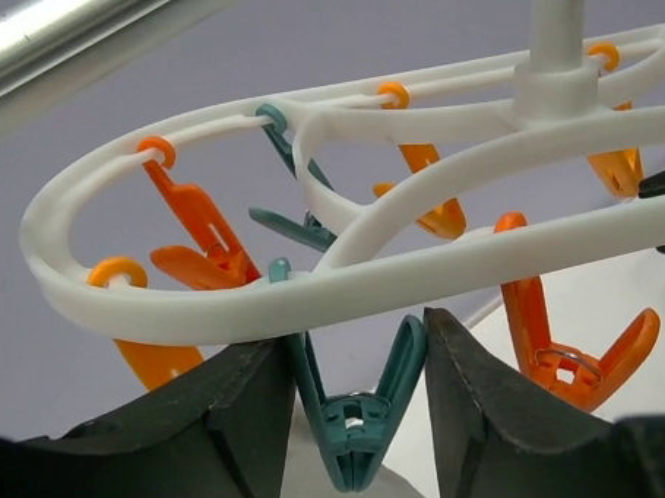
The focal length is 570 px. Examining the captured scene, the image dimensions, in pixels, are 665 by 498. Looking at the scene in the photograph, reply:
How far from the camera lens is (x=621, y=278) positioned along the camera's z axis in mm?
645

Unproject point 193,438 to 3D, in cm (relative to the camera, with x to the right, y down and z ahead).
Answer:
(-1.9, 2.6, 7.9)

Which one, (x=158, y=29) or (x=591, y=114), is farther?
(x=591, y=114)

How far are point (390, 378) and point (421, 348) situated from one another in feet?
0.038

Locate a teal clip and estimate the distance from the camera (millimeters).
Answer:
[354,430], 138 millimeters

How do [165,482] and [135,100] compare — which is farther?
[135,100]

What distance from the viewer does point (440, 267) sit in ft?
0.376

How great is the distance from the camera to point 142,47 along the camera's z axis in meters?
0.123

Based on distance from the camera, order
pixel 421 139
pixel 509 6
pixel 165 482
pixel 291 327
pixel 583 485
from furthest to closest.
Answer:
1. pixel 509 6
2. pixel 421 139
3. pixel 291 327
4. pixel 165 482
5. pixel 583 485

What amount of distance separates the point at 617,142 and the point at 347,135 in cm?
8.6

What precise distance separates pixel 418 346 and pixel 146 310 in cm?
6.2

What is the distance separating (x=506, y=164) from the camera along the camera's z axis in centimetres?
14.8

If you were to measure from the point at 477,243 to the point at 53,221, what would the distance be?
0.356 feet

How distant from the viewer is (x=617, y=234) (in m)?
0.117

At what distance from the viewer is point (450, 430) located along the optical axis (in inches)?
4.45

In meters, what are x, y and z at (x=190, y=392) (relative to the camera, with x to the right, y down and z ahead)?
(-0.022, 0.022, 0.091)

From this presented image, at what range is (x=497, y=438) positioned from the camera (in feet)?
0.225

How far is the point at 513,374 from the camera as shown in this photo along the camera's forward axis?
0.093 m

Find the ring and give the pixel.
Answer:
(350, 297)
